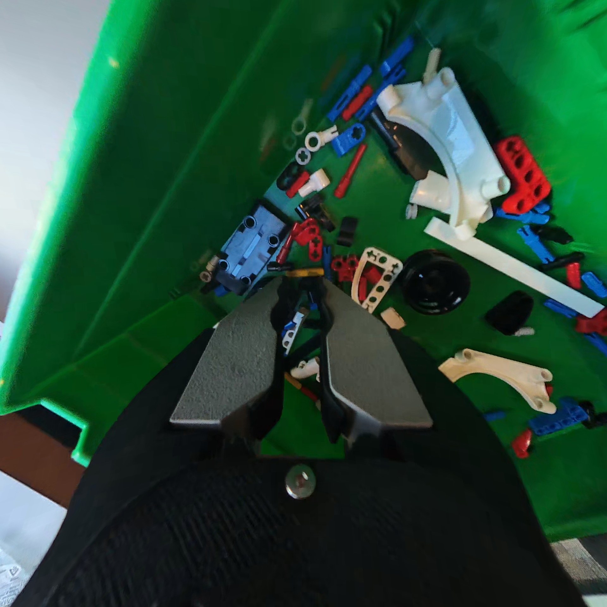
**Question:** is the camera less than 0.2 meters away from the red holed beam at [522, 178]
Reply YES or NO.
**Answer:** YES

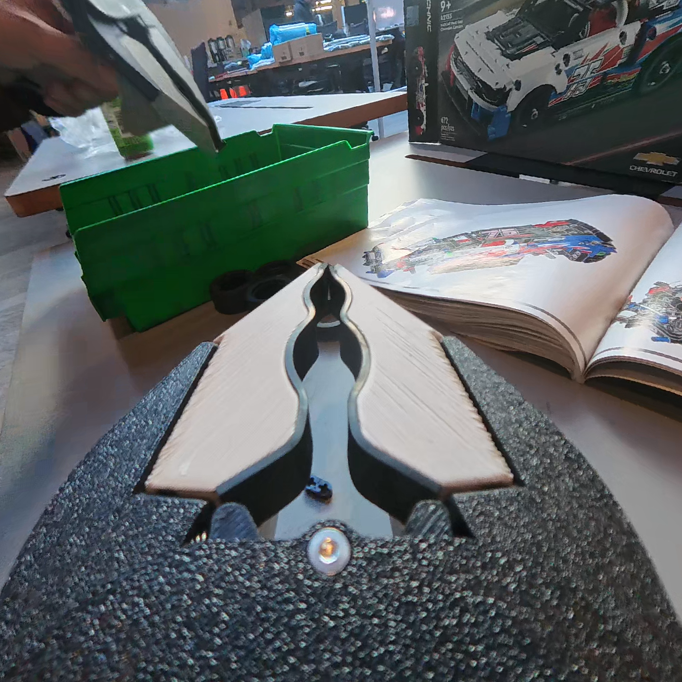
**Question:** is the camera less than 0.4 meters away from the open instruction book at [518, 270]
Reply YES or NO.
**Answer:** YES

